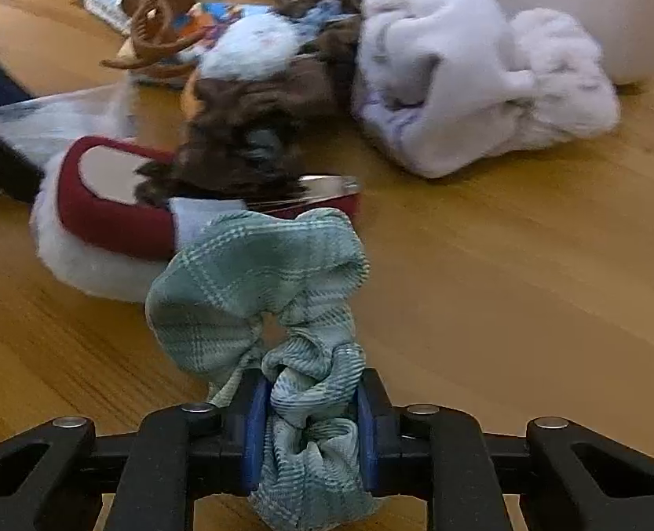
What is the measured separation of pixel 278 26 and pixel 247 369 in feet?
0.41

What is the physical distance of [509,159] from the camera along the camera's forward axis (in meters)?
0.23

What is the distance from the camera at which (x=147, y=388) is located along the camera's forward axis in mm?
180

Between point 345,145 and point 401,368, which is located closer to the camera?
point 401,368

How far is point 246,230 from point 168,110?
0.16m

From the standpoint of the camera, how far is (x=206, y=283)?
0.374 ft

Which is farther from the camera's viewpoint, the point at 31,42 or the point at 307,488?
the point at 31,42

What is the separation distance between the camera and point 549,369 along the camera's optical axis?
179 mm

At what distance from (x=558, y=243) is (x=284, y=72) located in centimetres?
11.8

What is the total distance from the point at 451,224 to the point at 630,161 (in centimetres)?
9.4

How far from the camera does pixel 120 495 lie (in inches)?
2.68

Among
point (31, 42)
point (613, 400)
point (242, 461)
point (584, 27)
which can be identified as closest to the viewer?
point (242, 461)

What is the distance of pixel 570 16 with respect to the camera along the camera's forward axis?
0.727 feet

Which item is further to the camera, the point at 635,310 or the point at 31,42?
the point at 31,42

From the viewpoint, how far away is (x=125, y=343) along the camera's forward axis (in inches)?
7.45

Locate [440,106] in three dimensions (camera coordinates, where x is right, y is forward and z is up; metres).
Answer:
(0.038, 0.186, 0.053)

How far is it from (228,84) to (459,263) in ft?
0.33

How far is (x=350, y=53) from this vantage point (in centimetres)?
21.8

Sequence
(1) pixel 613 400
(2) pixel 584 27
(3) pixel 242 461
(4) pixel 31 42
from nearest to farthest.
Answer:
(3) pixel 242 461, (1) pixel 613 400, (2) pixel 584 27, (4) pixel 31 42

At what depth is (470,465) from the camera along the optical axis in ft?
0.25

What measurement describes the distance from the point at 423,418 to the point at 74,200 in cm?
12.3

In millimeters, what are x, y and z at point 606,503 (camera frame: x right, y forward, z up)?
(36, 64, -31)

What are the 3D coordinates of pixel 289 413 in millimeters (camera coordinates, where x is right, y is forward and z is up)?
(-7, 110, -29)
